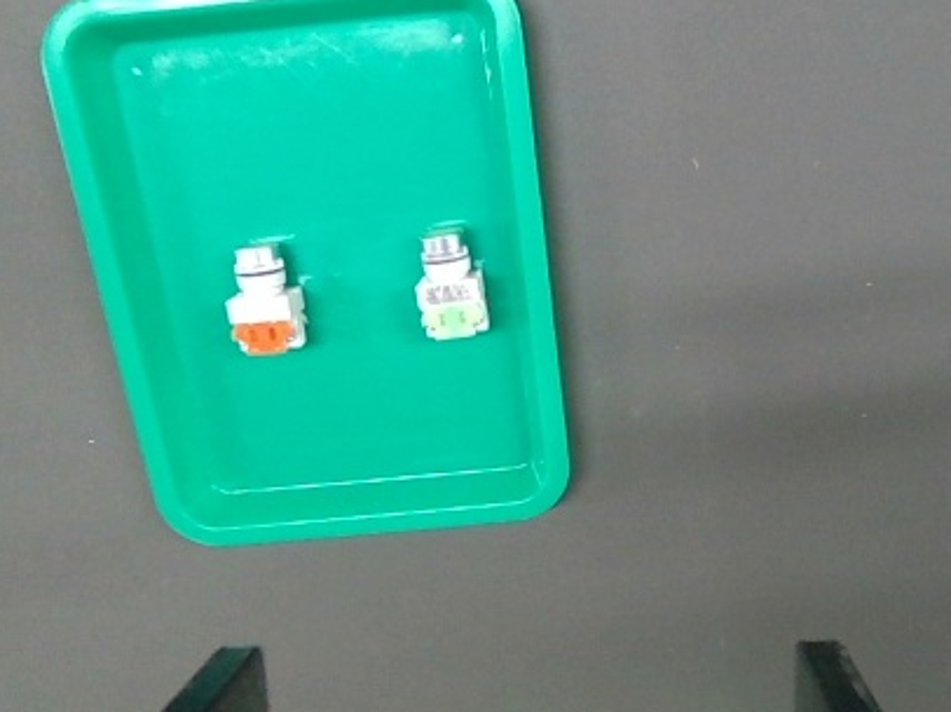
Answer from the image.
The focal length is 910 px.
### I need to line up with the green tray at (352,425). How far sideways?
Looks like 5.8 in to the left.

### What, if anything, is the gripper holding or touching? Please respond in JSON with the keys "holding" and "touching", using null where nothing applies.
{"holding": null, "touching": null}

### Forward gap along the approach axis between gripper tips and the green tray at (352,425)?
Still 16.7 in.

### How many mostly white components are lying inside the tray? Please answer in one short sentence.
There are two mostly white components inside the tray.

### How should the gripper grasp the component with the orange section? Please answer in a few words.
Gently, across the sides of its body.

